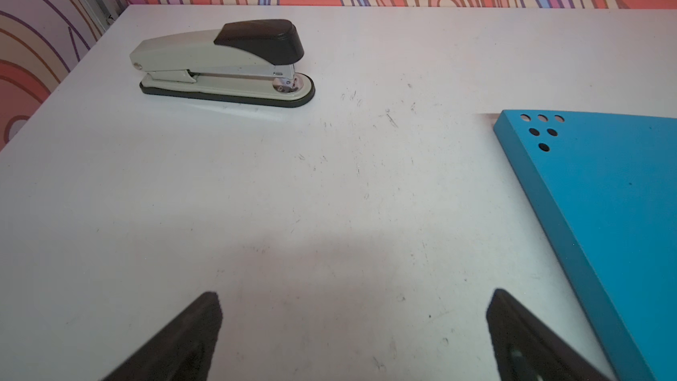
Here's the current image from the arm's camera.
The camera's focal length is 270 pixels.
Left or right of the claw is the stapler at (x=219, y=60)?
Left
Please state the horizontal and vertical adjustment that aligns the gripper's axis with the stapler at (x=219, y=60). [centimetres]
Left: 10cm, then up: 5cm
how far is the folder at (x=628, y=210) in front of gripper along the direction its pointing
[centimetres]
Around 8cm
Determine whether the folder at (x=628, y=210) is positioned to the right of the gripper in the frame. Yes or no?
Yes
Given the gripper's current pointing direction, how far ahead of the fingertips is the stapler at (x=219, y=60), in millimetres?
Around 172mm
